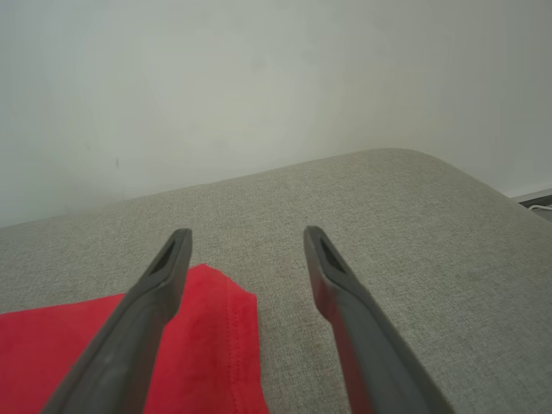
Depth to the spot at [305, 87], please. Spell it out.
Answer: Forty-five centimetres.
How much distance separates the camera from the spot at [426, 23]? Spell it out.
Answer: Forty-two centimetres.
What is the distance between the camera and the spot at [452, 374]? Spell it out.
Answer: Fifteen centimetres.
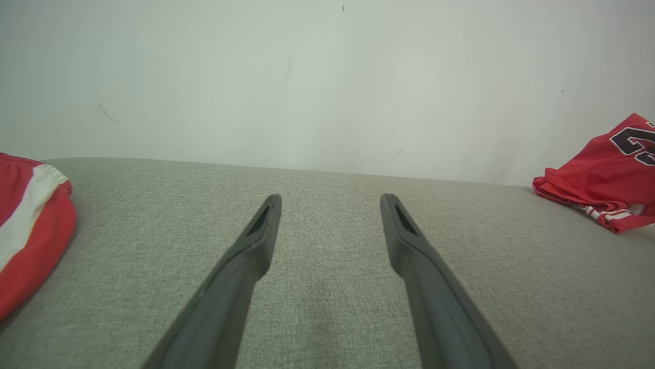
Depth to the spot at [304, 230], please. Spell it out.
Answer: Twenty-two centimetres.
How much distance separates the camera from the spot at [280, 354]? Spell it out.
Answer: Thirteen centimetres.
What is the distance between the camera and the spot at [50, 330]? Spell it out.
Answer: Twelve centimetres.
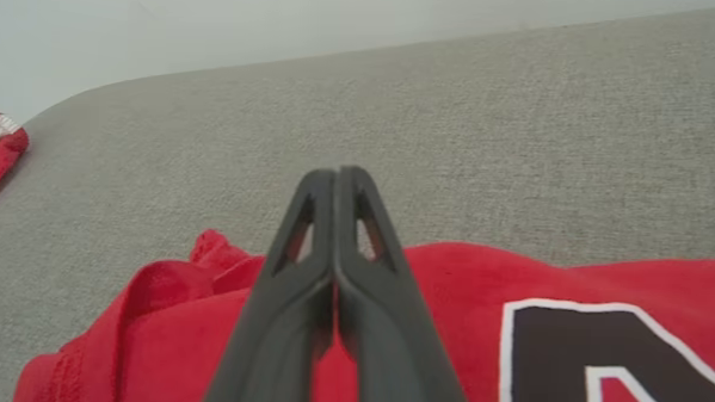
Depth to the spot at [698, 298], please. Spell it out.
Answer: Fifteen centimetres.
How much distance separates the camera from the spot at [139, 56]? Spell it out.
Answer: Seventy-five centimetres.
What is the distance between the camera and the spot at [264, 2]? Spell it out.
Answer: Sixty-one centimetres.
